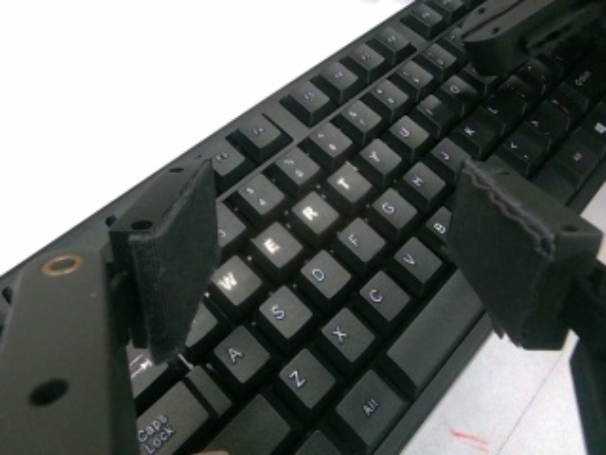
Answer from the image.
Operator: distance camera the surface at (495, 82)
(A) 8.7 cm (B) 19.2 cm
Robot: (B)
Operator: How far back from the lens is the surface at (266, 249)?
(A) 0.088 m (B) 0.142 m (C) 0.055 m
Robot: (B)
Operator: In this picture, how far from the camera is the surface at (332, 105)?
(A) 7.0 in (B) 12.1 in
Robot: (A)
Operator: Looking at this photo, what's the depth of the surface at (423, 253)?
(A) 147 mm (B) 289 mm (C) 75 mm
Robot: (A)
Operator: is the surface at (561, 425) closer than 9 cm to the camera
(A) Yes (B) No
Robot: (B)
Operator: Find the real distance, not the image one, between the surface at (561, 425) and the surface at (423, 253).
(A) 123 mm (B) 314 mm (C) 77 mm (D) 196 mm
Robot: (C)
